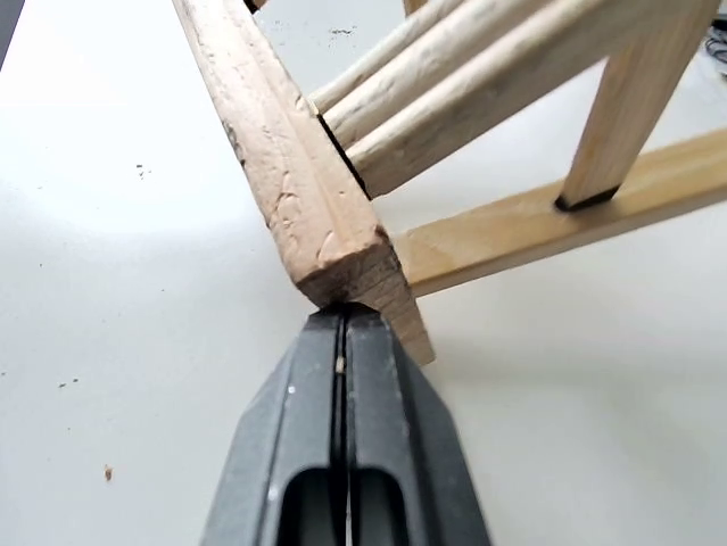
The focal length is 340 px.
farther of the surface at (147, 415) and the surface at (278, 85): The surface at (147, 415)
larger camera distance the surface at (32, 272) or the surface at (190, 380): The surface at (32, 272)
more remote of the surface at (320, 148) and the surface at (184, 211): The surface at (184, 211)
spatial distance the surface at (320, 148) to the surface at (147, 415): 155 millimeters
